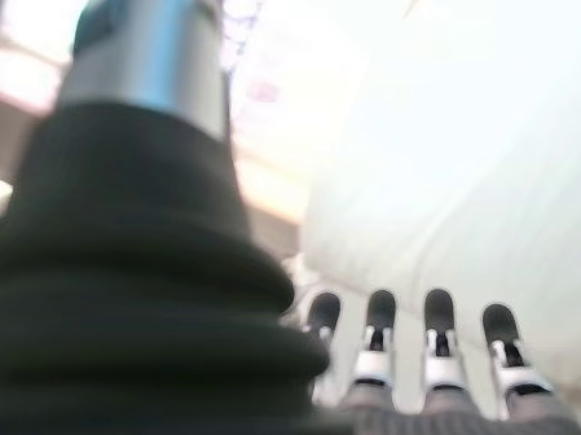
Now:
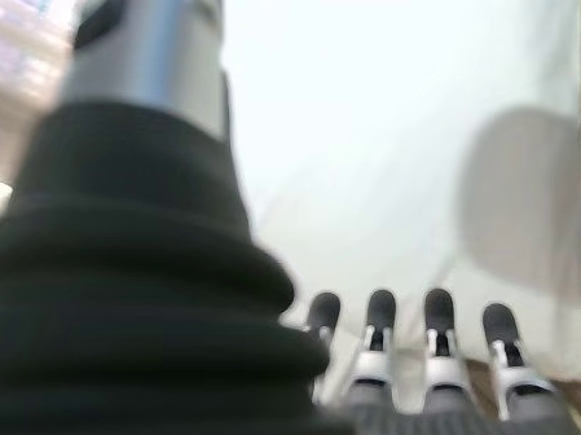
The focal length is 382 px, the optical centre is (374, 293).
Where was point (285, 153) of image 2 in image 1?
[458, 218]
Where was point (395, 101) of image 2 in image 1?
out of view
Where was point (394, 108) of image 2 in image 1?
[580, 171]
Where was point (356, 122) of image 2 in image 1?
[536, 186]
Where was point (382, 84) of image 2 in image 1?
[565, 151]
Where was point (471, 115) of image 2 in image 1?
out of view
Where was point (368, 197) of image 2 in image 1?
[552, 255]
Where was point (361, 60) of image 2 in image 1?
[540, 131]
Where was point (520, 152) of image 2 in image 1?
out of view
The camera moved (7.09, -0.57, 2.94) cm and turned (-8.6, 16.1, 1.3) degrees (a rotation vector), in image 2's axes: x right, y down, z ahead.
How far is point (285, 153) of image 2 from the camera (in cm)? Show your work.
Same point in image 1: (458, 218)
Lens distortion: small
Corrected for the turn = (458, 218) rotated by (8.6, -16.1, -1.3) degrees = (348, 157)
Shift in x = 348 - 285 = 63 px
Pixels from centre = 348 - 374 = -26 px
Depth = (focal length * move right - pixels from centre * move ahead) / shift = (382 * 7.09 - (-26) * 2.94) / 63 = (2708.38 - (-76.44)) / 63 = 2784.82 / 63 = 44.2 cm
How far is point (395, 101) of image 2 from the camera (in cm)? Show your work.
Same point in image 1: out of view, so can't triangulate
Estimated depth: about 35.9 cm
